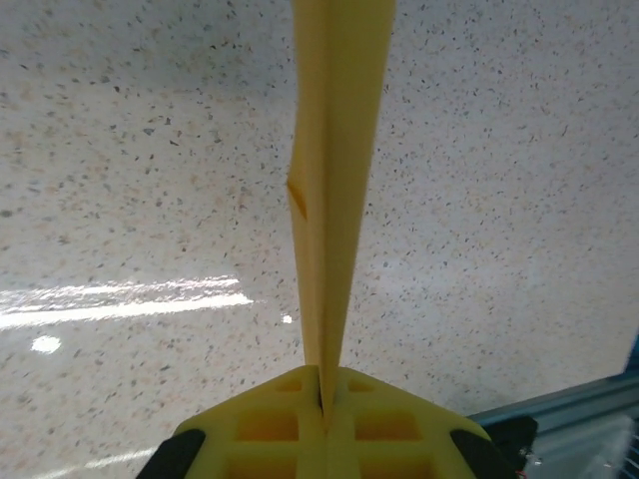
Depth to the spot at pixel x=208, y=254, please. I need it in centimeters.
About 21.2 centimeters
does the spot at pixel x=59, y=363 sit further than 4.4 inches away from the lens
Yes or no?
Yes
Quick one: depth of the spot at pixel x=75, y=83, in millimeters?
About 165 millimeters
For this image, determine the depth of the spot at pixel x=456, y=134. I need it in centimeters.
About 25.0 centimeters
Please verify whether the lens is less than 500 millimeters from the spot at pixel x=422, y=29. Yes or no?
Yes
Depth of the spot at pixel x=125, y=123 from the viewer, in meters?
About 0.177 meters
